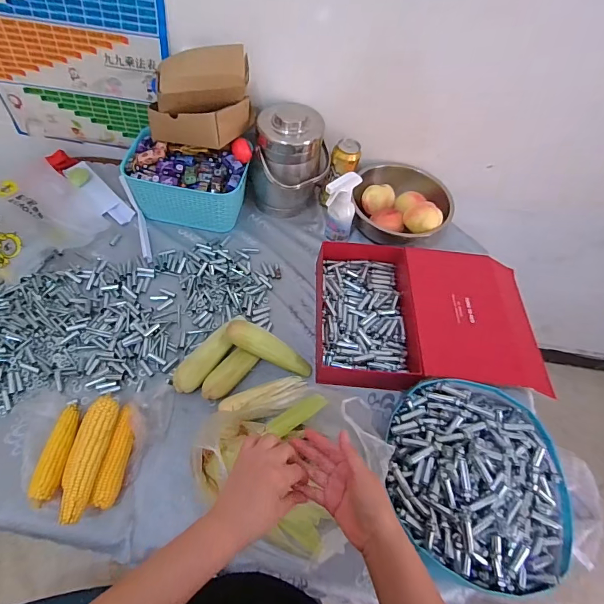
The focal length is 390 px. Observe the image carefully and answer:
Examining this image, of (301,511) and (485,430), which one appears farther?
(485,430)

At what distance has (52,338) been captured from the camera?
2.349 feet

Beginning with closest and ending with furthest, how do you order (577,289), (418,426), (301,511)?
(301,511)
(418,426)
(577,289)

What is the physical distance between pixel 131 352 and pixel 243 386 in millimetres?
233

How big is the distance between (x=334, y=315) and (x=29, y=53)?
0.910 meters

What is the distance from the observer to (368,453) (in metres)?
0.515

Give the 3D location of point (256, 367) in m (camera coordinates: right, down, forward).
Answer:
(-0.095, 0.128, 0.754)

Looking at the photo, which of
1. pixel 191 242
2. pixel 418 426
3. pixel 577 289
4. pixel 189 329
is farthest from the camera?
pixel 577 289

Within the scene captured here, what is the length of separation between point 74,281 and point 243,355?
16.75 inches

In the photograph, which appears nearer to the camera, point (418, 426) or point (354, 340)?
point (418, 426)

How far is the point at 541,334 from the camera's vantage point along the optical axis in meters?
1.701

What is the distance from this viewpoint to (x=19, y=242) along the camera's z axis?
0.737m

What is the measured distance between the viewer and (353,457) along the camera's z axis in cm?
46.2

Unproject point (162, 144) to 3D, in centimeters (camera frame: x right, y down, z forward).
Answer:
(-32.3, -35.8, 84.9)

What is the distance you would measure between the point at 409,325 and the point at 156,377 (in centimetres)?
50.7

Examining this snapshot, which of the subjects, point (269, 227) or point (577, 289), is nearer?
point (269, 227)

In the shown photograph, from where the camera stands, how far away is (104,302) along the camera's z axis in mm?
780

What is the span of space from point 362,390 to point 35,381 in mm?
632

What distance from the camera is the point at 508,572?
1.906ft

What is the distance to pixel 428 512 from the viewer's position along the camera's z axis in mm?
596

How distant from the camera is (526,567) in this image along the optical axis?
1.926ft

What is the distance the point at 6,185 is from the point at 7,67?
29.0 centimetres

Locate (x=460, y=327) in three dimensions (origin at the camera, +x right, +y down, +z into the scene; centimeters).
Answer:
(29.1, 4.9, 80.2)
